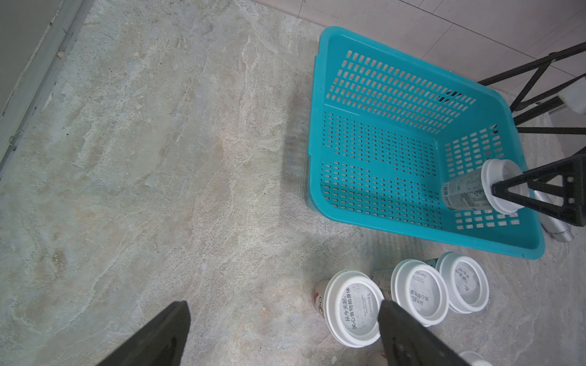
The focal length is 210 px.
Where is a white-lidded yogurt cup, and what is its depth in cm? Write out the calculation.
Position in the image: (346, 298)
Edge pixels: (327, 324), (380, 290)
Span in pixels = sqrt((380 - 327)^2 + (324 - 290)^2) = 63 px
Actual span: about 6.9 cm
Depth = focal length * actual span / span in pixels = 210 * 6.9 / 63 = 23.0 cm
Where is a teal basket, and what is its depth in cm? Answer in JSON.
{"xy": [407, 126], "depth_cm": 40.2}
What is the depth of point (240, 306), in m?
0.255
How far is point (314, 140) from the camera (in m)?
0.228
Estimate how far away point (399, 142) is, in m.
0.397
